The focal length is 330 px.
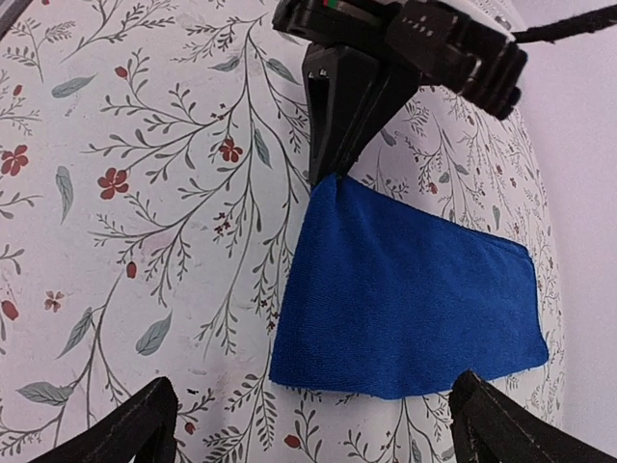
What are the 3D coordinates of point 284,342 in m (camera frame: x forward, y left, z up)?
(0.175, 0.014, -0.063)

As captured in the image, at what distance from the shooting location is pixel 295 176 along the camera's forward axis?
0.21 metres

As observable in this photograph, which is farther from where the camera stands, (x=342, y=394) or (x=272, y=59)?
(x=272, y=59)

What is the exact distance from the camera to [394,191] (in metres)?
0.26

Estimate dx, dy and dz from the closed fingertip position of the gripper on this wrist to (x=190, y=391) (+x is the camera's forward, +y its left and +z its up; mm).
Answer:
(53, 62, -30)

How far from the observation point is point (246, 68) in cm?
21.8

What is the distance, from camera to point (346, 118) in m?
0.16

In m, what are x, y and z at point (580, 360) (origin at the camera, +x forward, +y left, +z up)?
(0.367, -0.427, -0.206)

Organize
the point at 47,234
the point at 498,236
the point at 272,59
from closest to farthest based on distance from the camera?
the point at 47,234
the point at 272,59
the point at 498,236

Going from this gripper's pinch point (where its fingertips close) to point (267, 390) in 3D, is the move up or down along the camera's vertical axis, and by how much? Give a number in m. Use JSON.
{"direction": "down", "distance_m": 0.037}

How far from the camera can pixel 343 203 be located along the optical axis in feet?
0.71

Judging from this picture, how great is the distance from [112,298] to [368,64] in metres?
0.17

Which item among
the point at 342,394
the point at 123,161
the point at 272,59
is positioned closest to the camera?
the point at 123,161

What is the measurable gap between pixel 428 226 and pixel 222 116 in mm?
181

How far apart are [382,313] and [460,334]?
0.09 meters

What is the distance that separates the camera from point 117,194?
0.15 meters

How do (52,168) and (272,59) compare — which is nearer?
(52,168)

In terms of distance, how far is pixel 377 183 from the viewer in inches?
9.87

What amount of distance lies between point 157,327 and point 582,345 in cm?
57.1

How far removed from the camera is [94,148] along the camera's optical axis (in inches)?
5.99

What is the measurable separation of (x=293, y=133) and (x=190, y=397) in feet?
0.58

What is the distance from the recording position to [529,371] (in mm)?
309

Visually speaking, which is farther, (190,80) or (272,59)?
(272,59)

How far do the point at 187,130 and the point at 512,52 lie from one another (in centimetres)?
17.3

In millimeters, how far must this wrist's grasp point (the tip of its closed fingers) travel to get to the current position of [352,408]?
116

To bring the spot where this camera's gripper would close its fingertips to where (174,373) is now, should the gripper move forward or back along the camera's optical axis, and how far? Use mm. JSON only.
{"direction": "forward", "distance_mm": 52}

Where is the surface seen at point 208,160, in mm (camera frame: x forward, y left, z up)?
(186, 60, 41)
